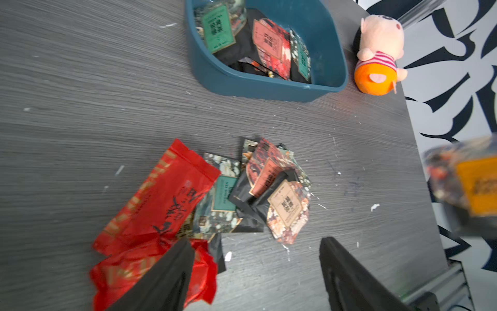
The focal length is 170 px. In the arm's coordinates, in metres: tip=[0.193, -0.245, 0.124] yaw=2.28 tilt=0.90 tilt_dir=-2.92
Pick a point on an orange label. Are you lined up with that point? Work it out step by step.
Orange label: pixel (266, 39)
Where the gripper would land, going straight down: (202, 230)
Error right in the image: about 0.058 m
Error up in the image: about 0.223 m
Image right, in the arm's axes = (cos(yaw), sin(yaw)) = (cos(2.28), sin(2.28)) = (-0.651, 0.759)
Image up, in the arm's axes = (-sin(yaw), cos(yaw)) = (-0.759, -0.651)
Move = error right * image right + error up * image up = 0.058 * (-0.651, 0.759) + 0.223 * (-0.759, -0.651) = (-0.207, -0.101) m
New position = tip + move = (0.193, -0.245) + (-0.207, -0.101) = (-0.014, -0.346) m
Length of the move = sqrt((-0.207)^2 + (-0.101)^2) = 0.230 m
Lined up (within 0.02 m)? 0.230 >= 0.02, so no
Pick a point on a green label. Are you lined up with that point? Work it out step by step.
Green label: pixel (218, 35)
Where the gripper would land, going straight down: (202, 230)
Error right in the image: about -0.006 m (measured parallel to the ground, though from here the point appears right of the landing spot)
Error up in the image: about 0.202 m
Image right, in the arm's axes = (cos(yaw), sin(yaw)) = (cos(2.28), sin(2.28)) = (-0.651, 0.759)
Image up, in the arm's axes = (-sin(yaw), cos(yaw)) = (-0.759, -0.651)
Move = error right * image right + error up * image up = -0.006 * (-0.651, 0.759) + 0.202 * (-0.759, -0.651) = (-0.149, -0.136) m
New position = tip + move = (0.193, -0.245) + (-0.149, -0.136) = (0.044, -0.381) m
Length of the move = sqrt((-0.149)^2 + (-0.136)^2) = 0.202 m
Lined up (within 0.02 m)? 0.202 >= 0.02, so no
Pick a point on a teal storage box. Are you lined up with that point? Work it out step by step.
Teal storage box: pixel (304, 15)
Where the gripper would land, going straight down: (202, 230)
Error right in the image: about 0.141 m
Error up in the image: about 0.318 m
Image right, in the arm's axes = (cos(yaw), sin(yaw)) = (cos(2.28), sin(2.28)) = (-0.651, 0.759)
Image up, in the arm's axes = (-sin(yaw), cos(yaw)) = (-0.759, -0.651)
Move = error right * image right + error up * image up = 0.141 * (-0.651, 0.759) + 0.318 * (-0.759, -0.651) = (-0.333, -0.100) m
New position = tip + move = (0.193, -0.245) + (-0.333, -0.100) = (-0.140, -0.345) m
Length of the move = sqrt((-0.333)^2 + (-0.100)^2) = 0.348 m
Lined up (within 0.02 m)? 0.348 >= 0.02, so no
